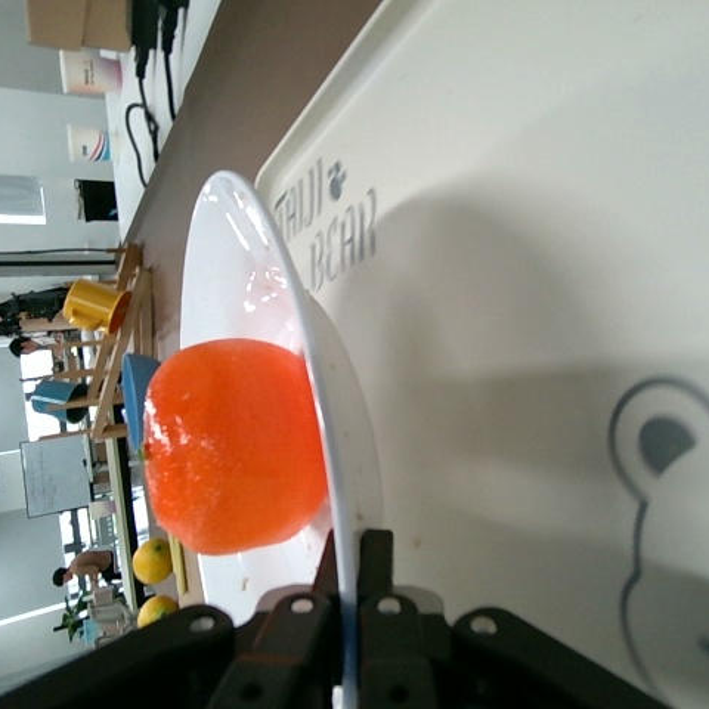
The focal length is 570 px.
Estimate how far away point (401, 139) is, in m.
0.25
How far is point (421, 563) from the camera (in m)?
0.26
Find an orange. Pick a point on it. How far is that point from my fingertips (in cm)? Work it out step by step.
Where the fingertips would meet: at (363, 565), depth ≈ 16.4 cm
Orange: at (235, 466), depth ≈ 16.9 cm
Forward = object depth - fingertip depth = 16.9 - 16.4 = 0.5 cm
Right of the fingertips ≈ -3.8 cm
Down from the fingertips ≈ -2.7 cm
Distance = √(forward² + right² + down²) = √(0.5² + (-3.8)² + (-2.7)²) = 4.7 cm
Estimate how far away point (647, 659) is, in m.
0.16
